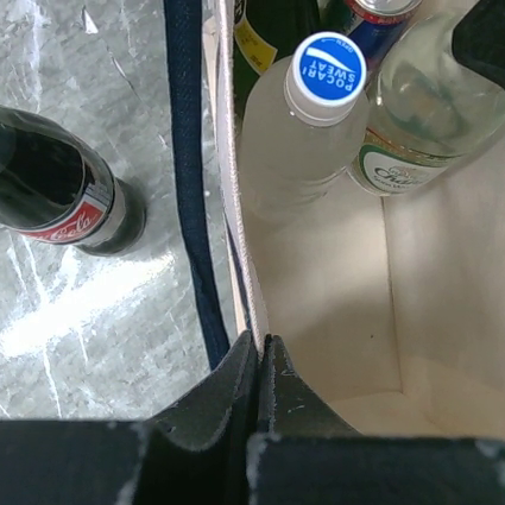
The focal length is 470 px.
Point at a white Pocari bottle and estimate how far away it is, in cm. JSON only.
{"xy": [307, 107], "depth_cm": 18.0}
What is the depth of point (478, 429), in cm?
28.0
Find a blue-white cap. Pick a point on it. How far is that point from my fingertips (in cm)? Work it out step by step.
Where the fingertips would meet: at (265, 343), depth ≈ 14.9 cm
Blue-white cap: at (326, 77), depth ≈ 17.7 cm
Forward = object depth − fingertip depth = 17.7 − 14.9 = 2.8 cm
Right of the fingertips ≈ 2.2 cm
Down from the fingertips ≈ -9.8 cm
Distance = √(forward² + right² + down²) = √(2.8² + 2.2² + (-9.8)²) = 10.4 cm
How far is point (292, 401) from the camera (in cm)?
9.1
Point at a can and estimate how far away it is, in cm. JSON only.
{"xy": [373, 23], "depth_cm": 26.5}
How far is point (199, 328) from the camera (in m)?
0.377
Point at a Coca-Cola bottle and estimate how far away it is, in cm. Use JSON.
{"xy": [30, 175], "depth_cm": 19.1}
